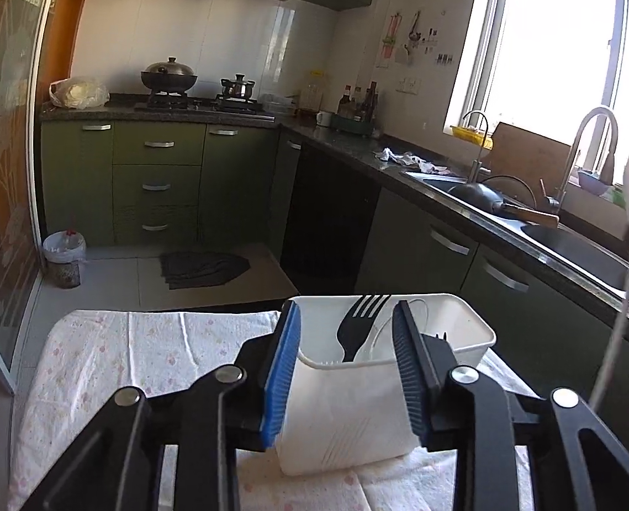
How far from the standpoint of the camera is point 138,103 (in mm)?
1520

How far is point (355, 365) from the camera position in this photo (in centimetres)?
17.8

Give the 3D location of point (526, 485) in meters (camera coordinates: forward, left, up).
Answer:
(0.238, -0.207, -0.244)

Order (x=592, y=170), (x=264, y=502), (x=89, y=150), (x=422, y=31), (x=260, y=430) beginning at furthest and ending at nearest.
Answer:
(x=422, y=31)
(x=89, y=150)
(x=592, y=170)
(x=264, y=502)
(x=260, y=430)

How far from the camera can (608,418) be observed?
0.435 meters

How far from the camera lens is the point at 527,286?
62.5cm

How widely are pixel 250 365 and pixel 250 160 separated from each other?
175.5cm

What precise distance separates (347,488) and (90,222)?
1758 millimetres

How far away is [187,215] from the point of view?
173.8cm

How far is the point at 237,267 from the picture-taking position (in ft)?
6.136

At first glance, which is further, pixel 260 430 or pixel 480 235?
pixel 480 235

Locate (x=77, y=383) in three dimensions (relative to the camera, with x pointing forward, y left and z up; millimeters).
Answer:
(270, 246, -135)

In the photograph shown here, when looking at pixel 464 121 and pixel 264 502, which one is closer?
pixel 264 502

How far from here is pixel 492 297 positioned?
71.0 centimetres

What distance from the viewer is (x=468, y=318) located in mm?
242

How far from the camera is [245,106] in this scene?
1.796 metres

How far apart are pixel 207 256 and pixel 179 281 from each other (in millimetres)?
301

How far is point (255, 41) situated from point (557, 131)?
184.6 cm

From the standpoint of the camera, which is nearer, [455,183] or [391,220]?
[391,220]

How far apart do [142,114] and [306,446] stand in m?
1.594

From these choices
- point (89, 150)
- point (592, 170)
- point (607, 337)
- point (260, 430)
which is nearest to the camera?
point (260, 430)

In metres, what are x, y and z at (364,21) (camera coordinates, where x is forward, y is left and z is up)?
(1.768, -0.287, 1.474)

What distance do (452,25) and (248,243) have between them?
1.679 m
